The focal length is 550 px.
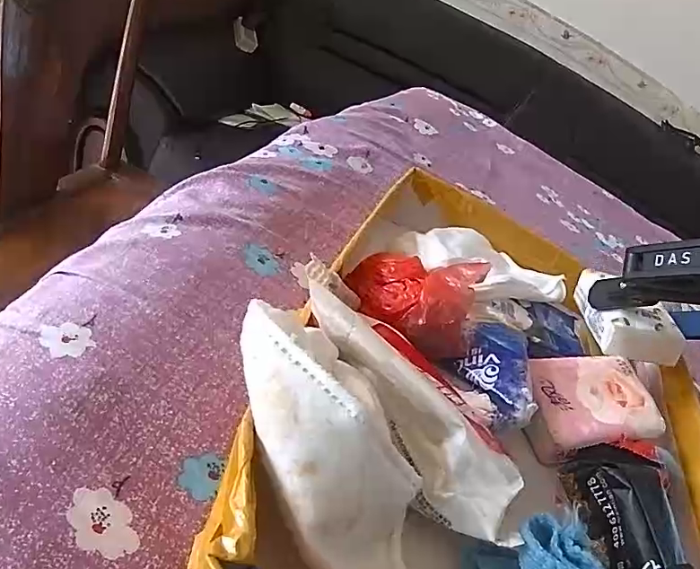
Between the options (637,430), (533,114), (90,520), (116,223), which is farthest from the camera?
(533,114)

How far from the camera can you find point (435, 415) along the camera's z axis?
184mm

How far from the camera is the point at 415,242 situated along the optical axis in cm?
31.7

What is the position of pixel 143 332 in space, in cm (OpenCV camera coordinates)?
(-8.5, 1.6, 21.5)

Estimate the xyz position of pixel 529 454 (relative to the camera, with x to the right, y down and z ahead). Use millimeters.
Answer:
(86, 81, 246)

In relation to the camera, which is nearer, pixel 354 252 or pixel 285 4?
pixel 354 252

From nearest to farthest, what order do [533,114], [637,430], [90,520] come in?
[90,520], [637,430], [533,114]

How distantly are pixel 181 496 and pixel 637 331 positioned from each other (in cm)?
26.8

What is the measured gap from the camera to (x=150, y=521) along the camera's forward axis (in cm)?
15.6

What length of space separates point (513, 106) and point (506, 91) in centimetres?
5.2

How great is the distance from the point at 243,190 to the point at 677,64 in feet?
5.782

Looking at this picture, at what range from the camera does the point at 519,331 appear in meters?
0.274

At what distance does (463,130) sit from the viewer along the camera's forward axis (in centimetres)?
68.6

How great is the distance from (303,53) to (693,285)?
153.0 centimetres

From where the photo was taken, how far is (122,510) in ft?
0.508

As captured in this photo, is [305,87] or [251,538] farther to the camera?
[305,87]

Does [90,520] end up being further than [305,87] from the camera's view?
No

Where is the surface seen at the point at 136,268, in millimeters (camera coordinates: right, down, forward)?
(-100, -12, 246)

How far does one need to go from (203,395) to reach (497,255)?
8.53 inches

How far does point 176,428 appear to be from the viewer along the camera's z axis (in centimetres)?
18.8

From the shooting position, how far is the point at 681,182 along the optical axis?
1.484m

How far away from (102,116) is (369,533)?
134.6 centimetres

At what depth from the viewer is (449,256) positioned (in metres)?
0.304
